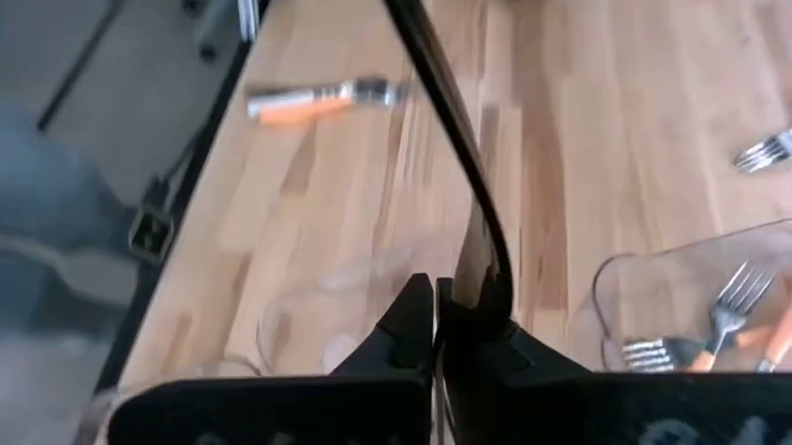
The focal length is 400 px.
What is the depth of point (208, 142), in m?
0.48
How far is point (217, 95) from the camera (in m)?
0.52
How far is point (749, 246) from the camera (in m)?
0.36
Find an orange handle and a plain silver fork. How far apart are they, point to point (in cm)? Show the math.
Orange handle: pixel (281, 115), depth: about 48.1 cm
Plain silver fork: pixel (744, 291), depth: about 34.0 cm
Gap across the image: about 47.8 cm
Depth gap = 48.1 - 34.0 = 14.1 cm
Distance = sqrt(gap across the image^2 + depth gap^2) = sqrt(47.8^2 + 14.1^2) = 49.8 cm
